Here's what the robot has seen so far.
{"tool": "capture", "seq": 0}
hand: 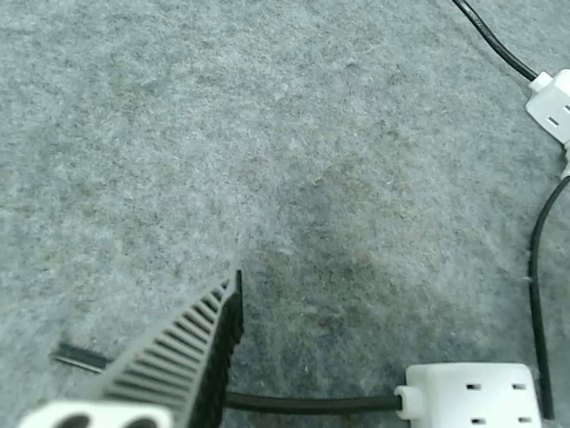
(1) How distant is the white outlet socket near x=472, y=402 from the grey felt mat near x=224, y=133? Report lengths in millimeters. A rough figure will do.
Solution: 151
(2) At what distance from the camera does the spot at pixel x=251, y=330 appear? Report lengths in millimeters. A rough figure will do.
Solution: 160
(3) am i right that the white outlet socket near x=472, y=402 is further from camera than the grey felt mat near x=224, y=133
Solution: Nope.
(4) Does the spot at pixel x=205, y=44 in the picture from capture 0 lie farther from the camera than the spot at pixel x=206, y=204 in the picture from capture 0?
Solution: Yep.
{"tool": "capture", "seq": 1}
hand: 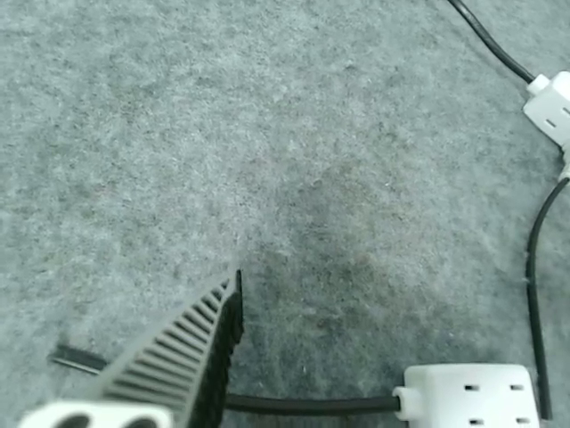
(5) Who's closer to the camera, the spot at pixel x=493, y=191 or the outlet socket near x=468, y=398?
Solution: outlet socket near x=468, y=398
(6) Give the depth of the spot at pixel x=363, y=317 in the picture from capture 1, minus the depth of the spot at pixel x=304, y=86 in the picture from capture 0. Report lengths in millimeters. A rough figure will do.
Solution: -39
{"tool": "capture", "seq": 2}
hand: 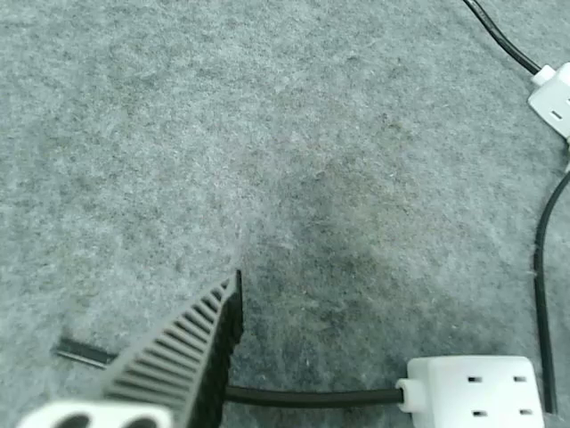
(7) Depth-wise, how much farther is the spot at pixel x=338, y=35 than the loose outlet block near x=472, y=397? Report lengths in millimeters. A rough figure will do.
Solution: 82
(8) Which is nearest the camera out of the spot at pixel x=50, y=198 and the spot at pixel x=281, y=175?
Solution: spot at pixel x=50, y=198
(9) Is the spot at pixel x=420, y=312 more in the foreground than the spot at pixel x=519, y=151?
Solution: Yep.
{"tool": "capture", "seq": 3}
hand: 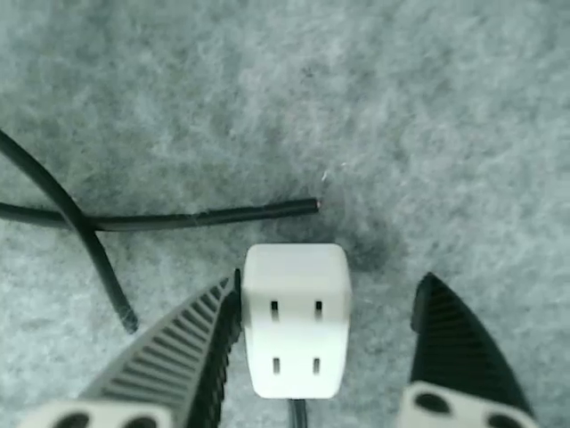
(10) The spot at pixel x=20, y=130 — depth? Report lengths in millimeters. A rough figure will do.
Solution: 123
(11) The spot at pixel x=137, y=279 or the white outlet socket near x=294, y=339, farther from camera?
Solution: spot at pixel x=137, y=279
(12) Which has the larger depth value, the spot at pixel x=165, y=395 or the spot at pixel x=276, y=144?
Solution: spot at pixel x=276, y=144
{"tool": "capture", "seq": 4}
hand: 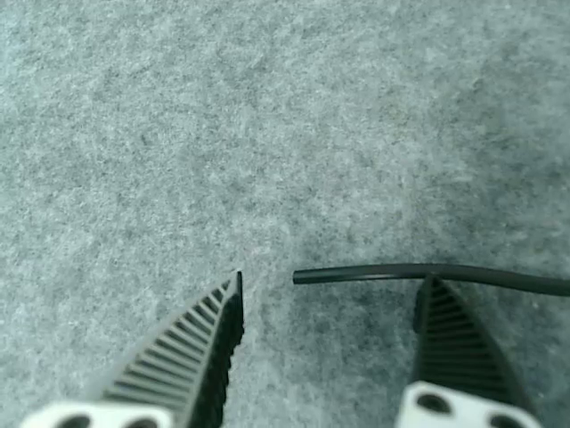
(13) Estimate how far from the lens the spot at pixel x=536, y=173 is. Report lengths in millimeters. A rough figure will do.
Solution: 143
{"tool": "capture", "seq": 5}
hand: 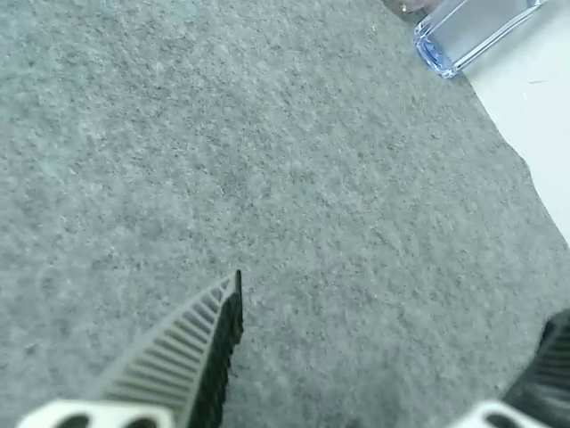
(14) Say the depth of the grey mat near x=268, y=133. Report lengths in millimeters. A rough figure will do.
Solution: 237
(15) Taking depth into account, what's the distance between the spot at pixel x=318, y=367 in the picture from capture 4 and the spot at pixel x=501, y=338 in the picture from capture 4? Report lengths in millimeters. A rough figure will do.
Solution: 62
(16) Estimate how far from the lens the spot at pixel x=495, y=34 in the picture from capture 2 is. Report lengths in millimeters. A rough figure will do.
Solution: 252
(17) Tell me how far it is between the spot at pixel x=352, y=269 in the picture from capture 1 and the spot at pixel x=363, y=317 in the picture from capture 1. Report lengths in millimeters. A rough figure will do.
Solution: 21
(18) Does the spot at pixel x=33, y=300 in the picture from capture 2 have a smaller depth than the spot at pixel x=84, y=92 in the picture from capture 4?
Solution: Yep.
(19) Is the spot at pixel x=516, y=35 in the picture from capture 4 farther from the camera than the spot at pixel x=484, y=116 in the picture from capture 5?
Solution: Nope.
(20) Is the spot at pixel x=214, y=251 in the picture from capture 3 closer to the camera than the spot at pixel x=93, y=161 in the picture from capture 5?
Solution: Yep.
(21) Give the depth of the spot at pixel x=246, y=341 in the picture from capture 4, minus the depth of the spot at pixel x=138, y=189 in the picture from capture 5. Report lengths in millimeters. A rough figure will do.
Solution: -32
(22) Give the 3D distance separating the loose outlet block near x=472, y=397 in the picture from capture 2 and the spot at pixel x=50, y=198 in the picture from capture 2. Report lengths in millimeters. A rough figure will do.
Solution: 178
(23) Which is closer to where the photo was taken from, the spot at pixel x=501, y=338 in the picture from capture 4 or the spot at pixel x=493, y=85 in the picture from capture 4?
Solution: spot at pixel x=501, y=338 in the picture from capture 4
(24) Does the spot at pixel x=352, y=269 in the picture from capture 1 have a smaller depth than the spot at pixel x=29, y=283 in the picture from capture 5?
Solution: Nope.
